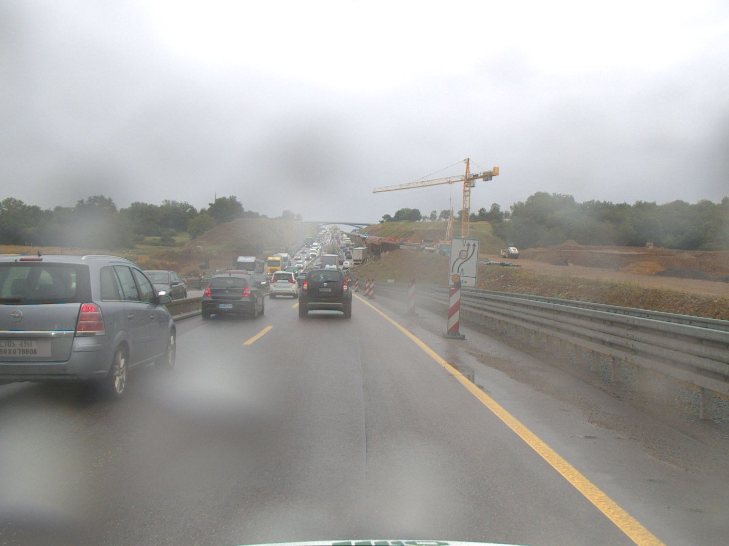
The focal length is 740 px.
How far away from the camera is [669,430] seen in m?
7.54

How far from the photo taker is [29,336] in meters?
7.14

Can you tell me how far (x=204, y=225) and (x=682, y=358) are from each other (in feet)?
52.4

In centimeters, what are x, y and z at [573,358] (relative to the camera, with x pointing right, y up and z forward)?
(399, -156, 1413)

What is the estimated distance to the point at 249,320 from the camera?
2267 centimetres

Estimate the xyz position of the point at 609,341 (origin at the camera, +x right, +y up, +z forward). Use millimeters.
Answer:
(3838, -1032, 11598)

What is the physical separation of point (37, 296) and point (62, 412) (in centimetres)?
112

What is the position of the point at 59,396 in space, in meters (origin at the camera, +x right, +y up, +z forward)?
(-2.97, -1.14, 7.13)

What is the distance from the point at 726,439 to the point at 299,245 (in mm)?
17771

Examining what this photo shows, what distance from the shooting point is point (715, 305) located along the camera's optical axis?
24987mm

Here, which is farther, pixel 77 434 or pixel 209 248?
pixel 209 248

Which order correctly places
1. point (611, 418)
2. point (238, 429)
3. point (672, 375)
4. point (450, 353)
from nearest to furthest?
point (238, 429) < point (611, 418) < point (672, 375) < point (450, 353)

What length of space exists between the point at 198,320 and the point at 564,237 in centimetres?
1626

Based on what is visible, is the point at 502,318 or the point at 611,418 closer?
the point at 611,418

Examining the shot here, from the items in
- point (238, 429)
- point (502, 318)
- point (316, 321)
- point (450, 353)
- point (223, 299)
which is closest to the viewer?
point (238, 429)

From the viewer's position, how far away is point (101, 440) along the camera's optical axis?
21.9 feet

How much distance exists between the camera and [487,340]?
1794 centimetres

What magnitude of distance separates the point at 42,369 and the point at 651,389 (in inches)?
314

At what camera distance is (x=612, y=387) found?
10.5m

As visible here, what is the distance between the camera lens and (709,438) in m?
7.31

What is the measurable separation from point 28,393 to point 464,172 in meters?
12.7

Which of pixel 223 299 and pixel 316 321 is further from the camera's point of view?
pixel 316 321

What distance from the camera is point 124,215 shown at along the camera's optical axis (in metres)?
7.40
